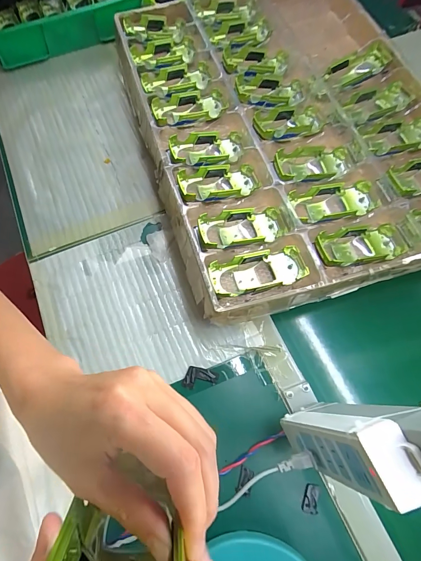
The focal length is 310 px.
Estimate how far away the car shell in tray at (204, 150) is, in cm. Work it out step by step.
Endpoints: (168, 151), (241, 146)
Physical span ≈ 12.3 cm
Span in the image = √((241 − 168)² + (151 − 146)²) = 73 px
Distance from the camera = focal length × physical span ÷ span in the image = 310 × 12.3 ÷ 73 = 52.2 cm
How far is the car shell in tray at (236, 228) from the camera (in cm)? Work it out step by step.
Endpoints: (198, 233), (283, 222)
Physical span ≈ 12.9 cm
Span in the image = √((283 − 198)² + (233 − 222)²) = 86 px
Distance from the camera = focal length × physical span ÷ span in the image = 310 × 12.9 ÷ 86 = 46.5 cm
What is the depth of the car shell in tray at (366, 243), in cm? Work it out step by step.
Endpoints: (317, 251), (403, 238)
Physical span ≈ 12.8 cm
Span in the image = √((403 − 317)² + (251 − 238)²) = 87 px
Distance from the camera = focal length × physical span ÷ span in the image = 310 × 12.8 ÷ 87 = 45.6 cm
